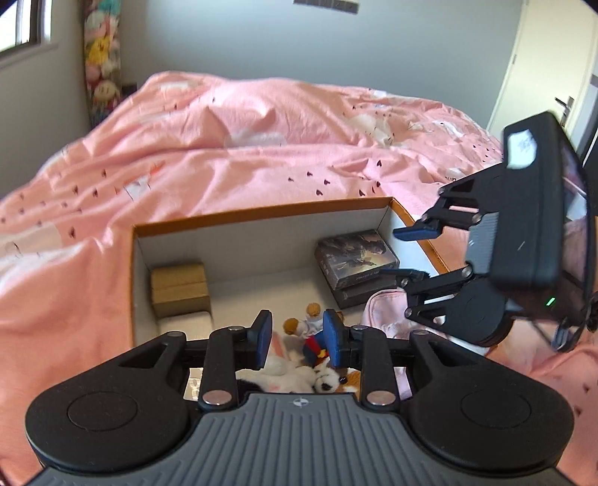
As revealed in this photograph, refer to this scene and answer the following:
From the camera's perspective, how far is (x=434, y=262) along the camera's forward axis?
27.5cm

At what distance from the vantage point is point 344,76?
1692 millimetres

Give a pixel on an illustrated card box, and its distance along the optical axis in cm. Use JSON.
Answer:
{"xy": [355, 250], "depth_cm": 33.0}

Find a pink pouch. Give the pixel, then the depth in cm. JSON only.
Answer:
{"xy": [385, 303], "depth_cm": 29.1}

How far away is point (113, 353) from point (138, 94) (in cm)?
82.2

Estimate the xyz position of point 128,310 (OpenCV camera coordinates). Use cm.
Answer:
(-12.3, 4.4, 16.8)

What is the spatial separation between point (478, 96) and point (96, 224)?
2.662m

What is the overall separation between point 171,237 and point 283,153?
0.365 metres

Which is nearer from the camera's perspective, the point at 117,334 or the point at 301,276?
the point at 117,334

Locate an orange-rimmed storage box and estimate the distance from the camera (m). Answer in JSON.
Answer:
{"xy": [262, 214], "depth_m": 0.271}

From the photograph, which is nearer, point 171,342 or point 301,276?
point 171,342

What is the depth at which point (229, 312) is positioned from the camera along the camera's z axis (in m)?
0.305

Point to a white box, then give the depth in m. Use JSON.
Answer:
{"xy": [185, 325], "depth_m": 0.256}

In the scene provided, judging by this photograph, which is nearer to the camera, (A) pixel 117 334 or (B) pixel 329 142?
(A) pixel 117 334

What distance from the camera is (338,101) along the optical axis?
698 mm

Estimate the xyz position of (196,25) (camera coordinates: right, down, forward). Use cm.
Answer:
(-68.3, -146.1, 128.9)

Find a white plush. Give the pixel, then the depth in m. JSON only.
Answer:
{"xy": [284, 377], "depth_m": 0.206}

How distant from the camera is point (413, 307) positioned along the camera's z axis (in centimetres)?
19.5

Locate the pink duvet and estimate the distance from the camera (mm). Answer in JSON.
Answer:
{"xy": [262, 150], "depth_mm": 549}

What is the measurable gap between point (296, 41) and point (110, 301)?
1.897 m

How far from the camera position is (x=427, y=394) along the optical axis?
56 millimetres

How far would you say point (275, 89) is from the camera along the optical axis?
22.55 inches

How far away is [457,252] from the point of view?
0.344m
